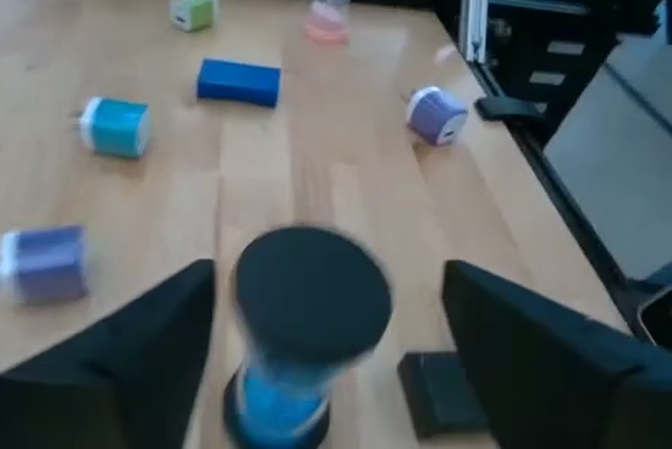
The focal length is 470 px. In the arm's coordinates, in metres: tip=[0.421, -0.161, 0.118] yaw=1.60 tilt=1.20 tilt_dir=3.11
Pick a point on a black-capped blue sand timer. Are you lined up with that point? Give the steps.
Black-capped blue sand timer: at (307, 318)
Spot straight below the gripper: (313, 319)
Gap right in the picture ≈ -0.002 m
Gap up in the picture ≈ 0.000 m
Picture right, in the arm's axes = (cos(yaw), sin(yaw)) = (cos(1.60), sin(1.60)) = (-0.029, 1.000)
Picture up, in the arm's axes = (-sin(yaw), cos(yaw)) = (-1.000, -0.029)
Move = gap right * picture right + gap up * picture up = -0.002 * (-0.029, 1.000) + 0.000 * (-1.000, -0.029) = (0.000, -0.002) m
New position = tip + move = (0.421, -0.161) + (0.000, -0.002) = (0.421, -0.163) m
Length of the move = sqrt(0.000^2 + (-0.002)^2) = 0.002 m
Lined up (within 0.02 m)? 0.002 < 0.02, so yes
